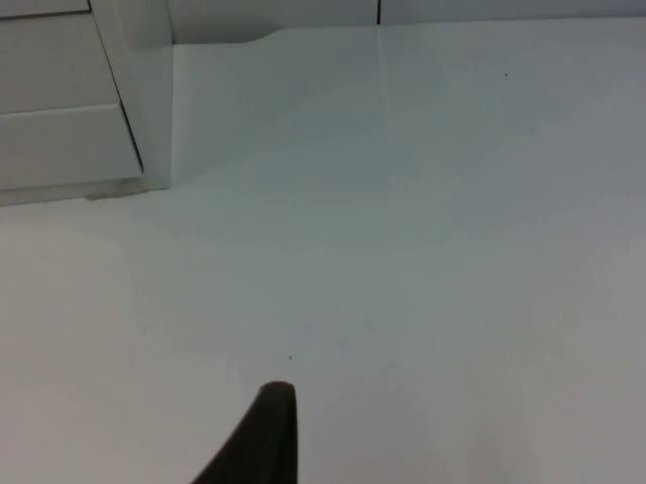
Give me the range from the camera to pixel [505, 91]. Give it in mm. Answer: 634
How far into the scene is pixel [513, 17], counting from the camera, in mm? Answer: 719
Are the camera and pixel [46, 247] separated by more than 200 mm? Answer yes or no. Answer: Yes.
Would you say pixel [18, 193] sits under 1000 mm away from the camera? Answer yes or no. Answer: Yes.
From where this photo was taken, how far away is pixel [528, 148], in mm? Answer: 578
